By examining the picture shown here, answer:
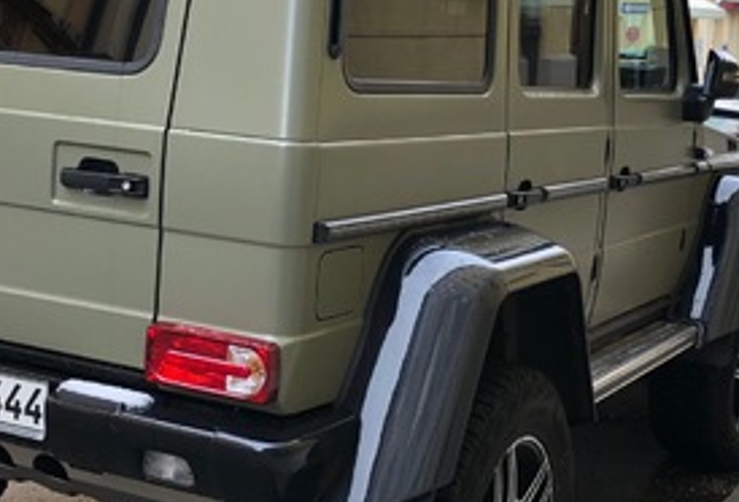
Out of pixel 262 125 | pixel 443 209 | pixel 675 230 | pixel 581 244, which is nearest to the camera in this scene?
pixel 262 125

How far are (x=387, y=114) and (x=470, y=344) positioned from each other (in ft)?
1.80

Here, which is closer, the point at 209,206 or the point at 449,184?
the point at 209,206

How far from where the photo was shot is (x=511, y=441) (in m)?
3.18

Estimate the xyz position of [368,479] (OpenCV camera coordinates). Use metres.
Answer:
(0.00, 0.49, 2.80)

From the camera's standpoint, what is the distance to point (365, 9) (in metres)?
2.89

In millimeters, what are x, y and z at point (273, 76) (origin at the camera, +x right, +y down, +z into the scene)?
(-198, -360, 2659)

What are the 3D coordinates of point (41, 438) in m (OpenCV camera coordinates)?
(-0.74, 0.42, 2.90)

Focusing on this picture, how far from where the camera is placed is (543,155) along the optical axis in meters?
3.70

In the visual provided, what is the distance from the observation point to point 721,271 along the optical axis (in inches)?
194

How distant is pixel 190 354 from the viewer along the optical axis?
8.99ft

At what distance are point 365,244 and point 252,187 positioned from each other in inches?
13.6

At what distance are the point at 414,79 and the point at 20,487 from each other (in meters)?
2.72

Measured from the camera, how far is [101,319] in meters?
2.86

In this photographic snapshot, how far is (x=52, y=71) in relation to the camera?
2882 mm

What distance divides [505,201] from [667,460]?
2666 mm

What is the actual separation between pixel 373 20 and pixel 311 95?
1.09 feet

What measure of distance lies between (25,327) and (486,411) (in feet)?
3.58

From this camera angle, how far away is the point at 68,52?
290 cm

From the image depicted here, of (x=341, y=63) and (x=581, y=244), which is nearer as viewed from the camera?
(x=341, y=63)

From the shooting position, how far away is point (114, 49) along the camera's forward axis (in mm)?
2844

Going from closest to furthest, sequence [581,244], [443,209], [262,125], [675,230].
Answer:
[262,125], [443,209], [581,244], [675,230]

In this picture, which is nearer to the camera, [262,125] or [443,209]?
[262,125]
